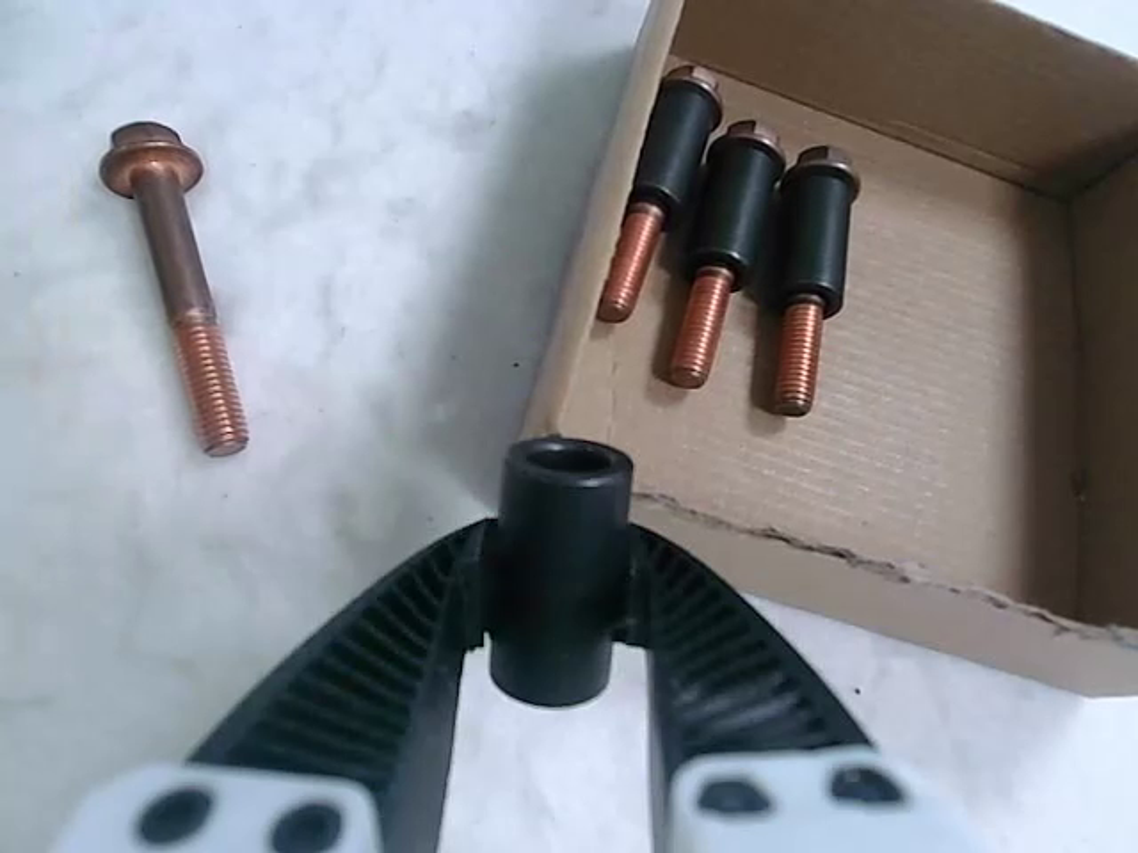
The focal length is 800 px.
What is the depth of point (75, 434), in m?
0.162
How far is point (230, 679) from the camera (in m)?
0.152
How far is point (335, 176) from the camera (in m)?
0.196
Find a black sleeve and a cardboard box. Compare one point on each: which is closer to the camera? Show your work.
Black sleeve: pixel (564, 516), depth ≈ 11.5 cm
Cardboard box: pixel (996, 393), depth ≈ 21.6 cm
Compare the depths: 11.5 < 21.6
Closer: black sleeve
